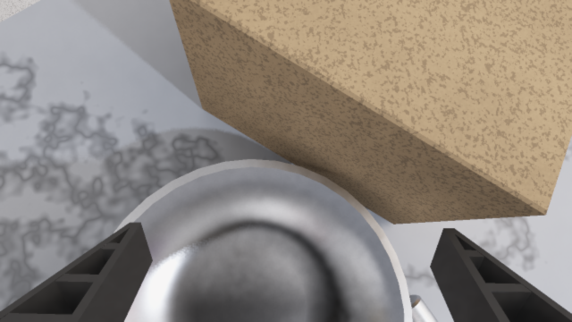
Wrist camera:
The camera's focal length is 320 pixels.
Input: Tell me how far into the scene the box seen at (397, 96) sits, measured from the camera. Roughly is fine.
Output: 7 cm
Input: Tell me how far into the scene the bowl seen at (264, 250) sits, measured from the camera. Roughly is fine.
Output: 13 cm
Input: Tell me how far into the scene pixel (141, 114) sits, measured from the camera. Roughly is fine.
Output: 14 cm
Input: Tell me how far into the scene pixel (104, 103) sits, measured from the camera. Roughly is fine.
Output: 14 cm
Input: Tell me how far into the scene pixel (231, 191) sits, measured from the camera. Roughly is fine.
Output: 13 cm
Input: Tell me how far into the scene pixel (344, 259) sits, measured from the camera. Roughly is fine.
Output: 13 cm
